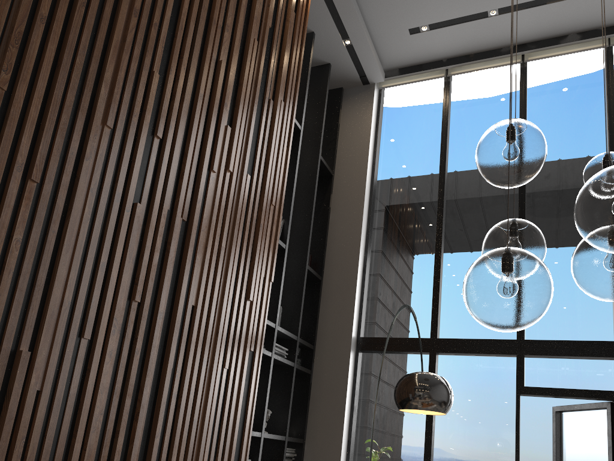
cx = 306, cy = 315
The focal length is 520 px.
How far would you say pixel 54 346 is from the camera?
2.58m

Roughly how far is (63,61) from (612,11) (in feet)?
18.2

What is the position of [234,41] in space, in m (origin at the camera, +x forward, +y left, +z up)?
(4.07, 0.56, 2.13)

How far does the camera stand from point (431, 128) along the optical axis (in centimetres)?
639

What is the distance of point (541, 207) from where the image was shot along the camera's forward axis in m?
5.60

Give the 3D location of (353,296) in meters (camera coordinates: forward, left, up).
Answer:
(5.90, -0.52, 0.22)

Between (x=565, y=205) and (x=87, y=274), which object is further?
(x=565, y=205)

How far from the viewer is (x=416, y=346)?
562 cm

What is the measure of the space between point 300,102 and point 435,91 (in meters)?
1.92

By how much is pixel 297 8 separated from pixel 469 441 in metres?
4.59

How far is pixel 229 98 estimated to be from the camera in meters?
4.02

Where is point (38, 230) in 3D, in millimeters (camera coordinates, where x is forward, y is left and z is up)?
(2499, 1278, 408)

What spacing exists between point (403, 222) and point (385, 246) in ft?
1.16

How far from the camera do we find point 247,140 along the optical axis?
424 centimetres

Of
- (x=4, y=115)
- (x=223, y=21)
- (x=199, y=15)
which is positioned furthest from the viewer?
(x=223, y=21)

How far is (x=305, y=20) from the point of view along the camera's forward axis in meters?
5.29

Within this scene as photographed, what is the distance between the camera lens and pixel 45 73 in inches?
99.3

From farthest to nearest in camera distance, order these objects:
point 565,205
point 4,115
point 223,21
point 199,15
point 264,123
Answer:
1. point 565,205
2. point 264,123
3. point 223,21
4. point 199,15
5. point 4,115

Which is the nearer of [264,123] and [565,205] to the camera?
[264,123]

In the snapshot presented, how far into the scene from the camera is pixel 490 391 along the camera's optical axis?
17.4ft

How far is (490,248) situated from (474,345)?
11.6ft

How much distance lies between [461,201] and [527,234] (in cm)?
424

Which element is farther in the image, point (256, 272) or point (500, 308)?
point (256, 272)
